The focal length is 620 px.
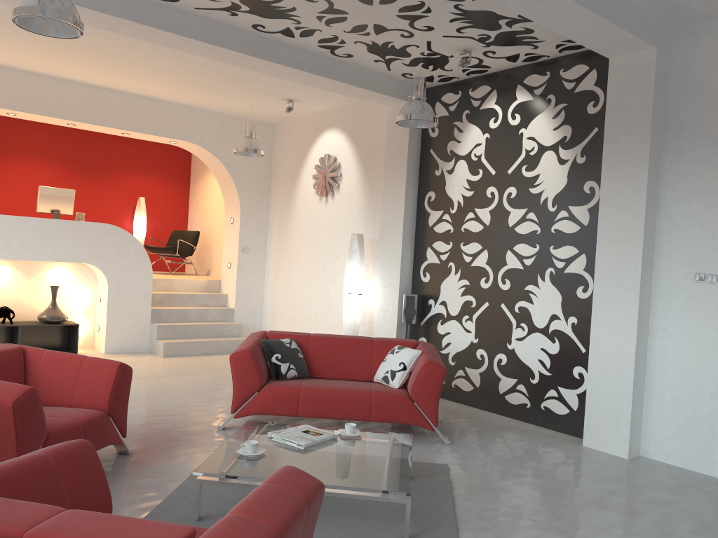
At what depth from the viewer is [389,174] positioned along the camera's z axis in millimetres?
7347

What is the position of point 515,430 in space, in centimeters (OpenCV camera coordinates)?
(143, 148, 568)

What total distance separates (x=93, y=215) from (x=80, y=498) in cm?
958

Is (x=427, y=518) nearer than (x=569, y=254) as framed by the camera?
Yes

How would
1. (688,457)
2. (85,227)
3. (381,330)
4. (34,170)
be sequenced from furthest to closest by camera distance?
(34,170) > (85,227) > (381,330) > (688,457)

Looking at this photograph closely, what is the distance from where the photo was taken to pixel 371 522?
137 inches

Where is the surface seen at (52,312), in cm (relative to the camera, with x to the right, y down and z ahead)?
(-393, 56, 799)

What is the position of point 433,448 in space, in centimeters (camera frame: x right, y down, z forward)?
(60, 144, 497)

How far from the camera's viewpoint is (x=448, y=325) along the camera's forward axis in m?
6.81

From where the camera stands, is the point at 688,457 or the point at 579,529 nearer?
the point at 579,529

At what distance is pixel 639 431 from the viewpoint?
5111 millimetres

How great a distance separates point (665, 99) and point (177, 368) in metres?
5.96

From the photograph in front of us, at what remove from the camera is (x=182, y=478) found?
398cm

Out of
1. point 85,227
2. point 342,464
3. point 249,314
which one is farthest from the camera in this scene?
point 249,314

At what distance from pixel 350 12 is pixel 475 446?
3716 mm

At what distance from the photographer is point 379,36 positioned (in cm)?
564

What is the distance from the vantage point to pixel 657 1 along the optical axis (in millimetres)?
4556

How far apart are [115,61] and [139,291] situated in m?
3.12

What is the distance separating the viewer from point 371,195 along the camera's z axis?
7900 millimetres

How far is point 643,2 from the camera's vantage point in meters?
4.59

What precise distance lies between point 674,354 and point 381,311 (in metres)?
3.29

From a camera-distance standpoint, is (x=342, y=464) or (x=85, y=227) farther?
(x=85, y=227)

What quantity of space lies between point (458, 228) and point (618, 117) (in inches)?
81.8
